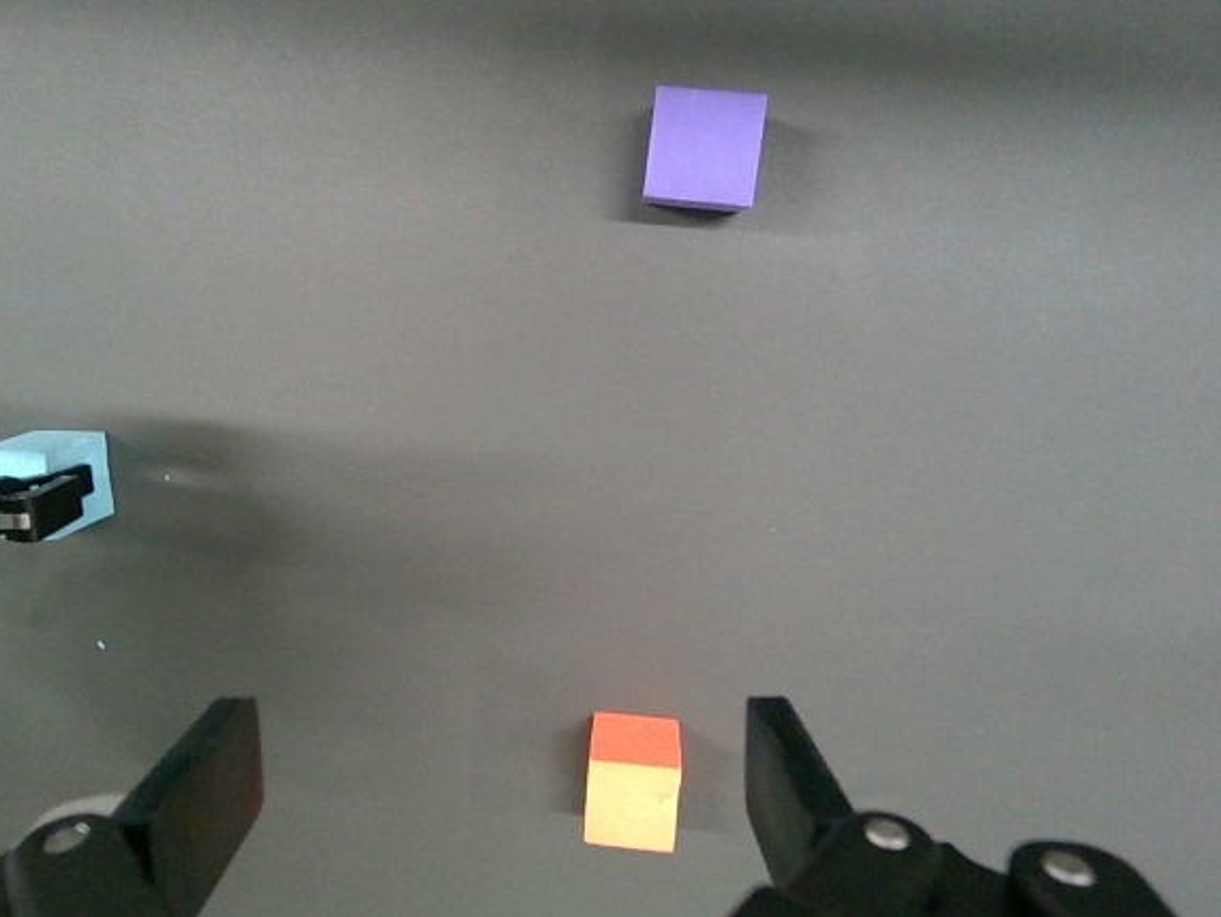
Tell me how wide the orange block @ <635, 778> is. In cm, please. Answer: 6.2 cm
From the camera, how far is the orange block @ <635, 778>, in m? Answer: 0.542 m
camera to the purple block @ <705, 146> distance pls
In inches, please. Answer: 18.2 in
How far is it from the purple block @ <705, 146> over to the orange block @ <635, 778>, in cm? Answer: 39.6 cm
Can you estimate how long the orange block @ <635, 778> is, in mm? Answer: 87 mm
